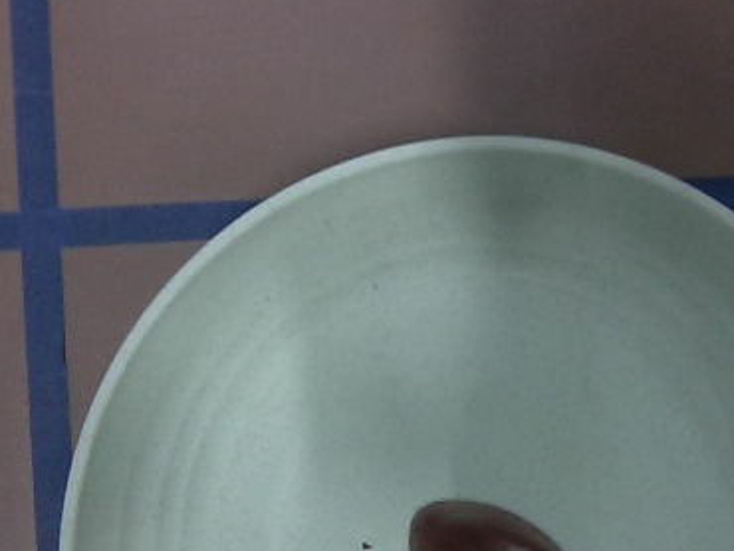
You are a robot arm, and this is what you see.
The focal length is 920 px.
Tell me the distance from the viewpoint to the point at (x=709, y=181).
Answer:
~23.7 cm
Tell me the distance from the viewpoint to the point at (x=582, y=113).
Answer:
~23.9 cm
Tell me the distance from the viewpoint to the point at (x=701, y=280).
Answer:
~22.3 cm
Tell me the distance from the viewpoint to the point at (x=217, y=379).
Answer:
~22.6 cm
